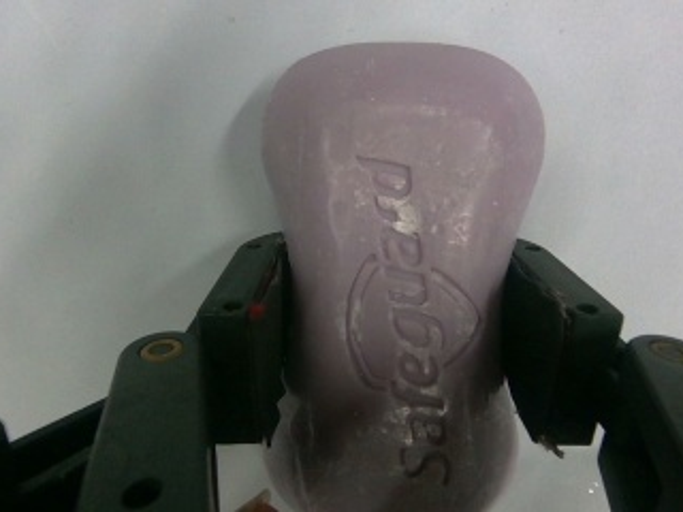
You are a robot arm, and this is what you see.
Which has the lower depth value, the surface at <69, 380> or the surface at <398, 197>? surface at <398, 197>
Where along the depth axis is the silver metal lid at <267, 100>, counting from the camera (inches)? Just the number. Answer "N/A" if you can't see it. N/A
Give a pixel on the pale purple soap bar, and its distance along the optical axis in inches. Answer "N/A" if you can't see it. <402, 244>, 2.8 inches
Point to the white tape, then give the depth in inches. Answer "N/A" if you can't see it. N/A
